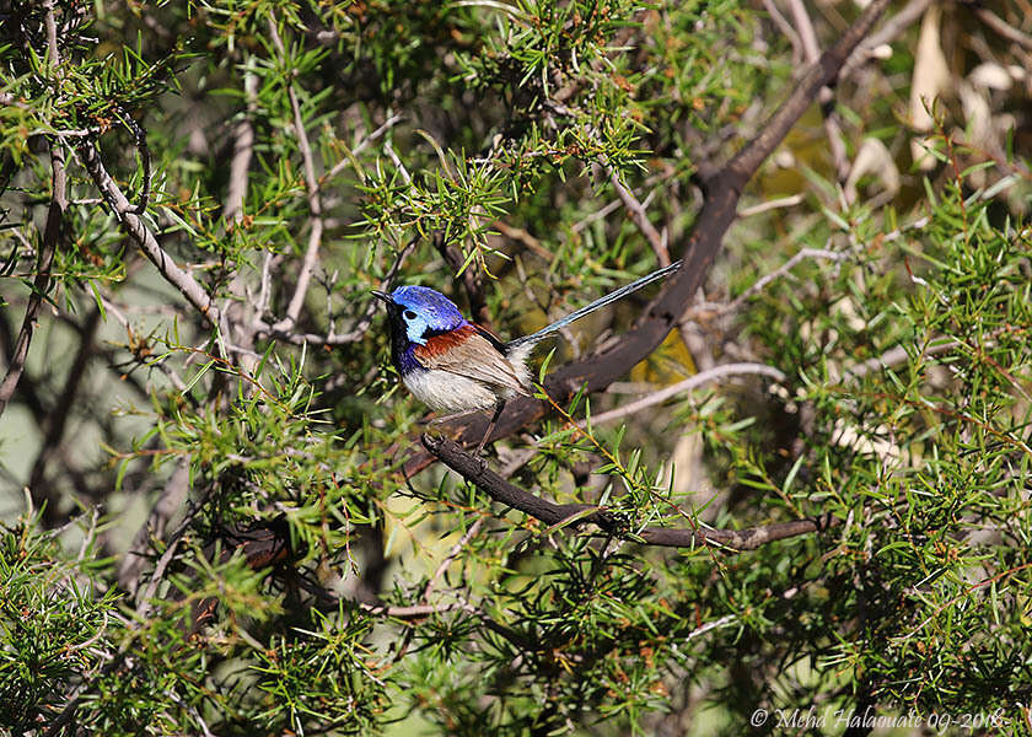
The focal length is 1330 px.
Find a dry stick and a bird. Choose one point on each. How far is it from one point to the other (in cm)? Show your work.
Dry stick: at (611, 520), depth ≈ 52.6 cm
Bird: at (468, 349), depth ≈ 57.4 cm
Gap in the image plane ≈ 8.9 cm
Depth gap = 57.4 − 52.6 = 4.8 cm
Straight-line distance = √(gap in the image plane² + depth gap²) = √(8.9² + 4.8²) = 10.1 cm
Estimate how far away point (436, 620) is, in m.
0.589
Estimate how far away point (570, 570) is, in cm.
58.2
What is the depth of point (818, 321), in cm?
71.7
